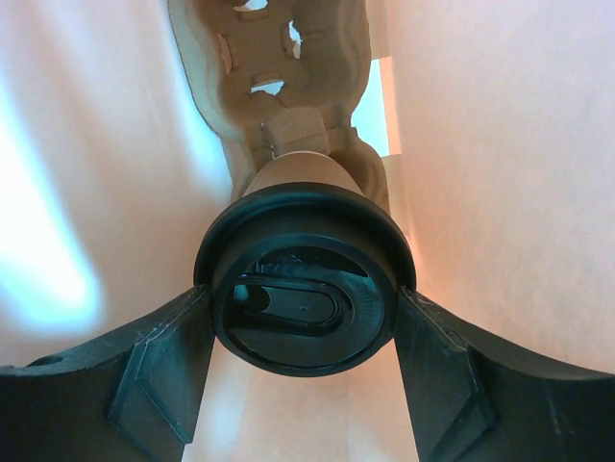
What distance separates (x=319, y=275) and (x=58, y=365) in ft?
0.255

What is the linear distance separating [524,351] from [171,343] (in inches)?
3.24

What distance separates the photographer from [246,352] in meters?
0.141

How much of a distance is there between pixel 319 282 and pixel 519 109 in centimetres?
12.9

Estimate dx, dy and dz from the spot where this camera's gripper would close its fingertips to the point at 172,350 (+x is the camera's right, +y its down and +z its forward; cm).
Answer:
(-3.1, 1.2, -5.3)

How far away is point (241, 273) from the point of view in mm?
123

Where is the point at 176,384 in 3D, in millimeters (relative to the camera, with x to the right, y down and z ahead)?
(-34, 41, 99)

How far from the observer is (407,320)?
121 millimetres

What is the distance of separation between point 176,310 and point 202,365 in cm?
2.5

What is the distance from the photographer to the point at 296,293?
0.130 meters

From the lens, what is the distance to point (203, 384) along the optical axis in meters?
0.124

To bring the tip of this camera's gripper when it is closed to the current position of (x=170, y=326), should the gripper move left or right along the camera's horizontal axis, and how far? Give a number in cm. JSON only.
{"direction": "left", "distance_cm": 3.2}

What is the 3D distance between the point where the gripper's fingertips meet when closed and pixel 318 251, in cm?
2.9

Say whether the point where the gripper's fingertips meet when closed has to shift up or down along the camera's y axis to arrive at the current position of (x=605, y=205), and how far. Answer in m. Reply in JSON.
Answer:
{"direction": "up", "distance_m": 0.029}

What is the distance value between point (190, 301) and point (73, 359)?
0.156 ft

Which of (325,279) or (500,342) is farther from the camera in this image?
(325,279)

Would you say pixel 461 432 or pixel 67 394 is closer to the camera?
pixel 67 394

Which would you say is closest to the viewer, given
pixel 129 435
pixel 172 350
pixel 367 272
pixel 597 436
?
pixel 597 436

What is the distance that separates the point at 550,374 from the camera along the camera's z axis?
0.061m

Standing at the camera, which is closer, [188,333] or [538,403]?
[538,403]

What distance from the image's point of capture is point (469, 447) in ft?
0.249

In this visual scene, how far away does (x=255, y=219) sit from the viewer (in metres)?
0.127

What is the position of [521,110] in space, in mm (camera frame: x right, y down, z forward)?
(100, -55, 174)

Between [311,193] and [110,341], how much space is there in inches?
2.82

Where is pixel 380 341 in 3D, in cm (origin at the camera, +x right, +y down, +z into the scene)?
(2.7, 4.0, 13.5)

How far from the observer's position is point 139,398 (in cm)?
7.8

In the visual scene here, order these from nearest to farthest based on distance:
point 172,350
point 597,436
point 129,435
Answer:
point 597,436 < point 129,435 < point 172,350
